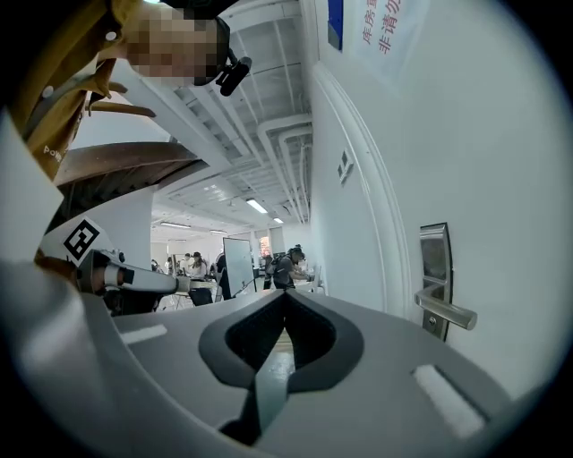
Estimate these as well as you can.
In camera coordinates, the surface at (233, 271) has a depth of 1.94 metres.
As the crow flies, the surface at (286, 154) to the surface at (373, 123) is 1.34 metres.
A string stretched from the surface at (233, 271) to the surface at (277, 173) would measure 1.60 metres.
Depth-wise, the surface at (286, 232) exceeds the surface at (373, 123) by 4.03 metres.
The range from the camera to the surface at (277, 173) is 1.88 metres.
